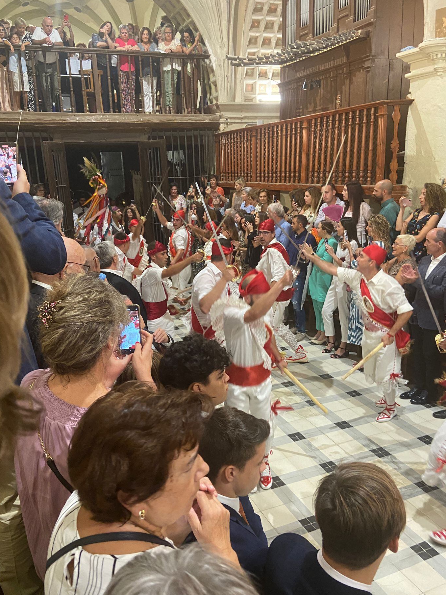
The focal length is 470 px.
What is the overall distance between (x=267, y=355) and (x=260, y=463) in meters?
1.53

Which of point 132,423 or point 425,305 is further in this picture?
point 425,305

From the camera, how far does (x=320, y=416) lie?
462cm

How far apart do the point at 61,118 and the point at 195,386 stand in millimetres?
11143

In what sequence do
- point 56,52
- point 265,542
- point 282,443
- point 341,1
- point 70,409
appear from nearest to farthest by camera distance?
point 70,409 → point 265,542 → point 282,443 → point 341,1 → point 56,52

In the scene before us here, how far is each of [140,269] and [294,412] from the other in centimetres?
317

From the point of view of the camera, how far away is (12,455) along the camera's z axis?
2.03 feet

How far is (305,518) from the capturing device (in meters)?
3.24

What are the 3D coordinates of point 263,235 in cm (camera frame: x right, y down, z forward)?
(53, -80, 601)

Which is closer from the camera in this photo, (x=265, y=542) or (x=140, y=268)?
(x=265, y=542)

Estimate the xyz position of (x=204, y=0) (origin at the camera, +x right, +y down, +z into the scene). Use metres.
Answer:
(-0.52, -8.09, 12.81)

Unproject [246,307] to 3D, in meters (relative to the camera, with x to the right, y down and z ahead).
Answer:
(0.18, 0.07, 3.52)

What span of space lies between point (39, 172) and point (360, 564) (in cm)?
1272

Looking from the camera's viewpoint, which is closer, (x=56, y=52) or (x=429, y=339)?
(x=429, y=339)

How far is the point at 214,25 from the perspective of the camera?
1276cm

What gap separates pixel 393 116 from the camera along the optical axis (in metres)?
6.64

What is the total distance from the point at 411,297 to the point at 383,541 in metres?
3.80

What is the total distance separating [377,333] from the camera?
4494 millimetres

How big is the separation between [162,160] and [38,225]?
11.3m

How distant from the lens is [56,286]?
1862 millimetres

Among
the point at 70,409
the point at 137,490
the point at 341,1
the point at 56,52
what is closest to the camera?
the point at 137,490

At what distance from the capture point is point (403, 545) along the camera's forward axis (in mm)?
2972

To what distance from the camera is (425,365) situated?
4.86 meters
